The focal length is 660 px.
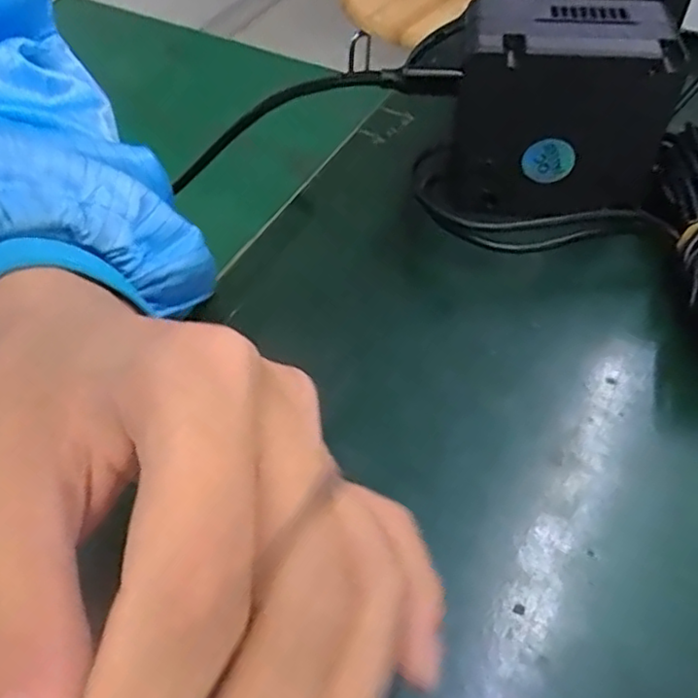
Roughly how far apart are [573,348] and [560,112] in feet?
0.310

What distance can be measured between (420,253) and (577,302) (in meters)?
0.069

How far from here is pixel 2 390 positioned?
0.134m

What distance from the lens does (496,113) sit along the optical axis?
270 millimetres

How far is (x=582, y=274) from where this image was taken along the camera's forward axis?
251 millimetres

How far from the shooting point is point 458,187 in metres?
0.278

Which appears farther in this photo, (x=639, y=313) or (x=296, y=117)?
(x=296, y=117)

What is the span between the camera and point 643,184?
0.252m

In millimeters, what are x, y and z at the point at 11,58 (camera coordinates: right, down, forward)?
(-141, -121, 268)

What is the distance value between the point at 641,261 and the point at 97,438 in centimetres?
20.7

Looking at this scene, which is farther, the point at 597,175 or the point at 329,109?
the point at 329,109

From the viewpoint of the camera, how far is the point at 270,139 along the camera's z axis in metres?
0.680

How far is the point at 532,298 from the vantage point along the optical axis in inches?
9.82

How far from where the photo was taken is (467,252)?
0.266m

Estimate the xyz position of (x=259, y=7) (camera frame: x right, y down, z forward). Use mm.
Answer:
(-261, -994, 1882)

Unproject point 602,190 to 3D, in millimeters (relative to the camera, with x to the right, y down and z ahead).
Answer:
(99, -63, 259)

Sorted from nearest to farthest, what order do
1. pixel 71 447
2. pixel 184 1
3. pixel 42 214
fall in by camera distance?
1. pixel 71 447
2. pixel 42 214
3. pixel 184 1

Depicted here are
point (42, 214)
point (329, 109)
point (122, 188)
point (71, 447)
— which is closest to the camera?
point (71, 447)

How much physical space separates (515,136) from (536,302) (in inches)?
3.07

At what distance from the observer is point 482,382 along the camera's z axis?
0.749 ft

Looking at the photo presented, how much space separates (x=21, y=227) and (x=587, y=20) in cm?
21.0

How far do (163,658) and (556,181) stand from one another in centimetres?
23.4

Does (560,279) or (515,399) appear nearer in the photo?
(515,399)
